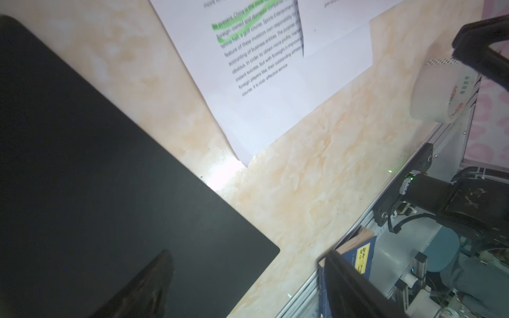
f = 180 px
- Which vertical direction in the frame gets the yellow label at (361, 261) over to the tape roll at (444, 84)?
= up
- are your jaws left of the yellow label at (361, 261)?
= yes
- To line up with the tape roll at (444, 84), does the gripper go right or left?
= right
